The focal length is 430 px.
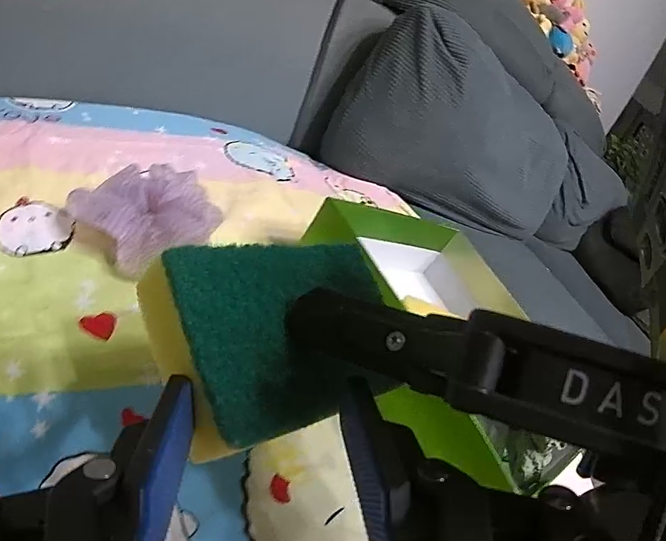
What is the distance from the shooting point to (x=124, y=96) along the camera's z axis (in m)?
0.518

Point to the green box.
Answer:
[421, 270]

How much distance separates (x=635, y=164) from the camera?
68.55 inches

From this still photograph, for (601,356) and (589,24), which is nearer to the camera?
(601,356)

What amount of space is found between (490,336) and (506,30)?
38.95 inches

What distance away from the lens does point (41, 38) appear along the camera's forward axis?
15.88 inches

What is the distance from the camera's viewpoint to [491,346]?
2.83 inches

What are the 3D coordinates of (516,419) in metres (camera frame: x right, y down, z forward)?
(0.032, 0.025, 0.067)

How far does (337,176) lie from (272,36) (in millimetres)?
248

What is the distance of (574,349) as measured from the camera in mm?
66

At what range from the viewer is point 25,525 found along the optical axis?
52 mm

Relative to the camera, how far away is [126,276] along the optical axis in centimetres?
27.9

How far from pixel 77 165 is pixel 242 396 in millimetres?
360

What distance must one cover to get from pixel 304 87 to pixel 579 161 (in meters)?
0.851

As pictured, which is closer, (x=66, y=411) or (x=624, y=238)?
(x=66, y=411)

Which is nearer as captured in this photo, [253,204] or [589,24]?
[253,204]

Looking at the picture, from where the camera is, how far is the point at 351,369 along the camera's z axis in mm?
139

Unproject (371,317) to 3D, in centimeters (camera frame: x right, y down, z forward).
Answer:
(1.0, 1.2, 11.3)
